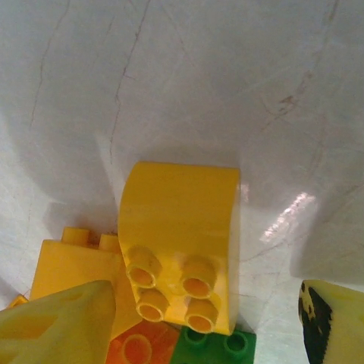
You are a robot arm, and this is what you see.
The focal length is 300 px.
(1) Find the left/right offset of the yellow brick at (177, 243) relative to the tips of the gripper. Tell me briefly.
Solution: Maybe 0.8 cm to the left.
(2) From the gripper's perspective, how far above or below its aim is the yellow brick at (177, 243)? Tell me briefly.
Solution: About 2.2 cm up.
